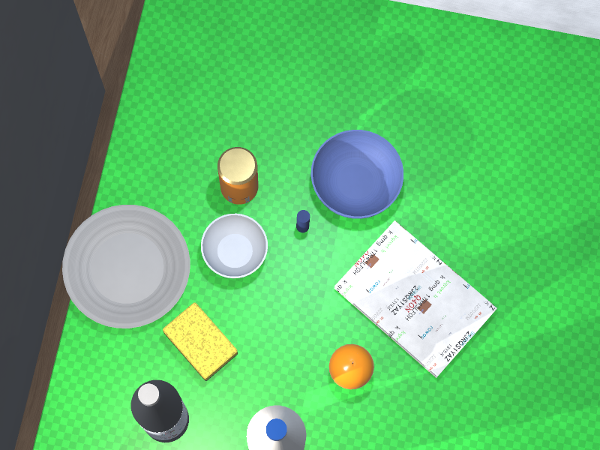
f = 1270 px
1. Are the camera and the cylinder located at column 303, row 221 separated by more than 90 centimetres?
yes
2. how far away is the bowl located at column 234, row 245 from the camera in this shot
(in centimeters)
approximately 218 centimetres
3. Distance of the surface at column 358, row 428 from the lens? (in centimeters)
approximately 211 centimetres
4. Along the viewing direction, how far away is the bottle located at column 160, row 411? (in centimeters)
approximately 188 centimetres
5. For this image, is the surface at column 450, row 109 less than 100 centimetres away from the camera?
no
